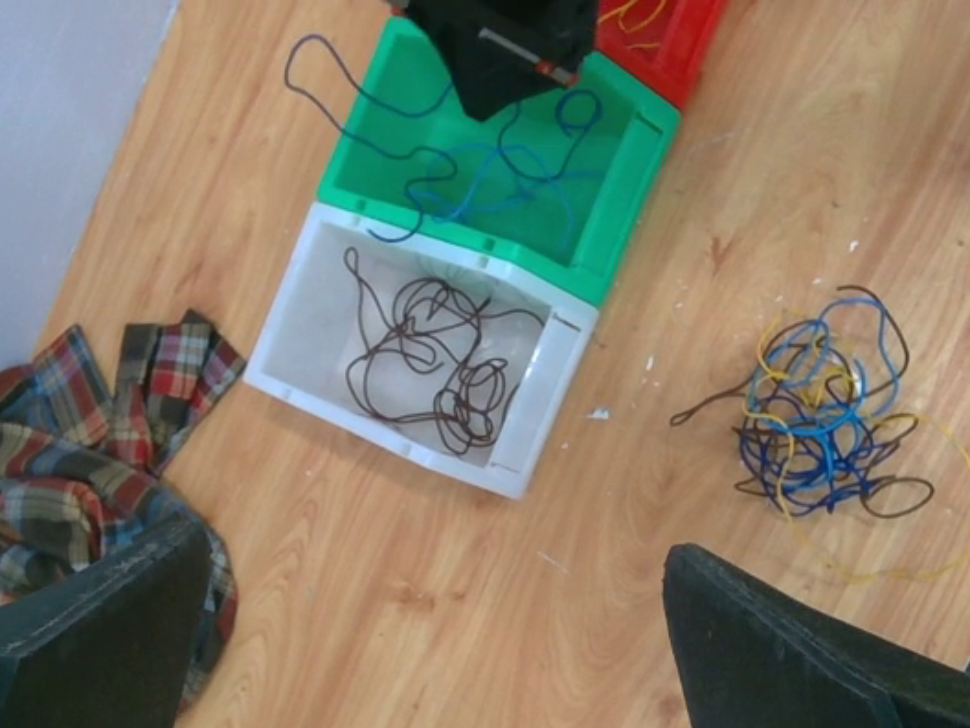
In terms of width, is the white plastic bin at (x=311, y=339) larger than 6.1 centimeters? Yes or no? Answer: Yes.
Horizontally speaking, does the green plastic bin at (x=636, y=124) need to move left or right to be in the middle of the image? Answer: Left.
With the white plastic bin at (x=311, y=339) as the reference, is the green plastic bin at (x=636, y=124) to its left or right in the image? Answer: Right.
